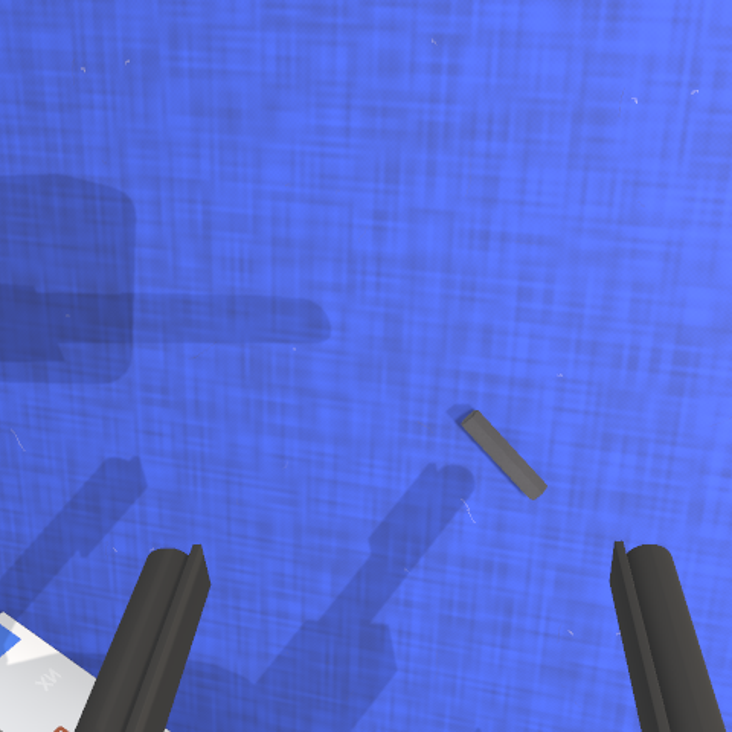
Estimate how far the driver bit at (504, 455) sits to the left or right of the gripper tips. right by 2.3 cm
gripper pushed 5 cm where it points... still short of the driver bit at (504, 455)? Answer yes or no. yes
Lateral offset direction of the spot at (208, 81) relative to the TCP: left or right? left
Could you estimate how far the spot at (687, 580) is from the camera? roughly 23.9 cm
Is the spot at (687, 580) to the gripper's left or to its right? right
